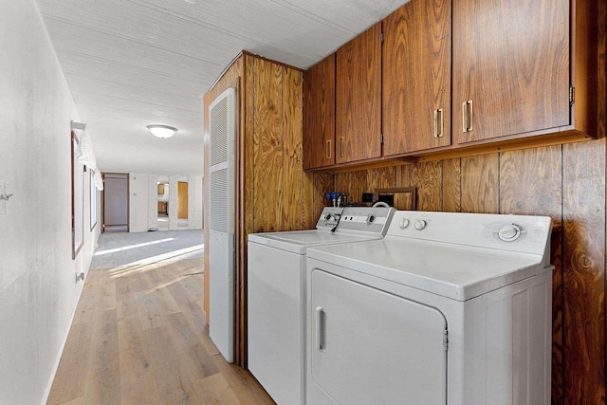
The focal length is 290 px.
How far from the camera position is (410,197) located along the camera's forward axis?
5.95ft

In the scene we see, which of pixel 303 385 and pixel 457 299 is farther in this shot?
pixel 303 385

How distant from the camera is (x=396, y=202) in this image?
190 centimetres

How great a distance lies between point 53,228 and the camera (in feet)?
6.52

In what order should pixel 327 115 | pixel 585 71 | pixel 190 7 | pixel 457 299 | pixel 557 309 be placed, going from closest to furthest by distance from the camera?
pixel 457 299 < pixel 585 71 < pixel 557 309 < pixel 190 7 < pixel 327 115

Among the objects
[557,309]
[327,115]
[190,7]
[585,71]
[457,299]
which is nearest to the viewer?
[457,299]

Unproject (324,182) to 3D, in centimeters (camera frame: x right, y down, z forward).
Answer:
(17, -16, 236)

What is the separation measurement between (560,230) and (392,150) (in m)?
0.80

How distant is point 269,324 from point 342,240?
0.64 meters

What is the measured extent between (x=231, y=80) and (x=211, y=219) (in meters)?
1.09

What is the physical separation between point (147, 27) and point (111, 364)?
222cm

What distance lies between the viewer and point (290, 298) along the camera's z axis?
4.86 feet

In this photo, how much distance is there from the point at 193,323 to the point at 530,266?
8.64 ft

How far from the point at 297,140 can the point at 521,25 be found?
1.44m

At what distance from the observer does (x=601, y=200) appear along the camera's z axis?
1.11 metres

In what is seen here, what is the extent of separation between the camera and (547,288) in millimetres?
1149

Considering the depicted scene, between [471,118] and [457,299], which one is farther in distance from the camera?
[471,118]

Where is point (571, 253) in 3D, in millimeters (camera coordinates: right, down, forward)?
(1102, 211, 1194)

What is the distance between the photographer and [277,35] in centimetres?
182

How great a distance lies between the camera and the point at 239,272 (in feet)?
6.66

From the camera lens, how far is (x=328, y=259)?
1.26m

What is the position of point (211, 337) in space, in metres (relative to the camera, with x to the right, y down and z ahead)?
(-0.74, 1.09, 2.35)

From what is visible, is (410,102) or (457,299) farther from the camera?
(410,102)
